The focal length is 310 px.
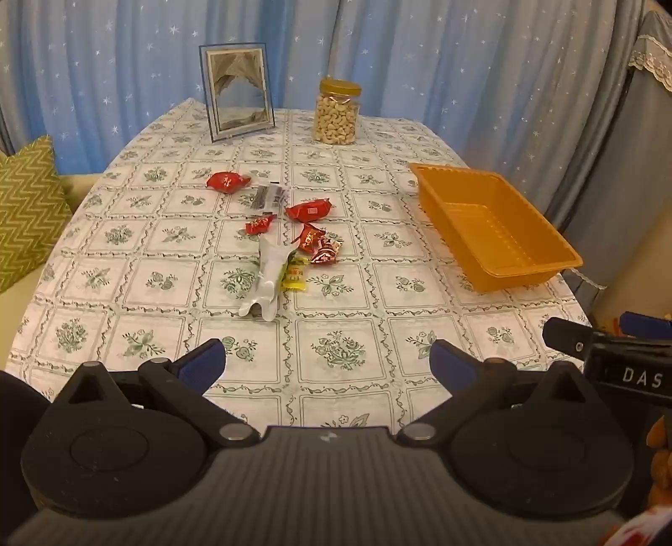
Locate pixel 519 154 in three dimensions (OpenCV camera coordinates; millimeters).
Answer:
(843, -490, 1129)

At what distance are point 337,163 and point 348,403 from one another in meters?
0.46

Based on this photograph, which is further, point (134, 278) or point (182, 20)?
point (182, 20)

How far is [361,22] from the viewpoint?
72.1cm

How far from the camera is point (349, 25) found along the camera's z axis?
70.2 cm

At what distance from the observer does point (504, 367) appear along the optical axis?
84 millimetres

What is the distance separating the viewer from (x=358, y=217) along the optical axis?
1.544 feet

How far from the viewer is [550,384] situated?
0.217 ft

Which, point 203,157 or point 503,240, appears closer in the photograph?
point 503,240

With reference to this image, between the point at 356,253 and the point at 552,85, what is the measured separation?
1.24 m

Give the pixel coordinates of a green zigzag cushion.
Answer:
(25, 209)

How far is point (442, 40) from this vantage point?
72.6 centimetres

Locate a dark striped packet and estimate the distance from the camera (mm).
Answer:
(269, 196), 447 mm

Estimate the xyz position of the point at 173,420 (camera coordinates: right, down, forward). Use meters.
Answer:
(-0.035, 0.035, 0.058)

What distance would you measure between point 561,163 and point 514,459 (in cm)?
148.8

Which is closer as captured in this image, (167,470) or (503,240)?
(167,470)

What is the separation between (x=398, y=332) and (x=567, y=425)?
0.914 feet

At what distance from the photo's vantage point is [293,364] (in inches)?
11.19

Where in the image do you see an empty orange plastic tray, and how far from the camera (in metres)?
(494, 229), 0.507 metres

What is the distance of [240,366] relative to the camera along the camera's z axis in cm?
27.4
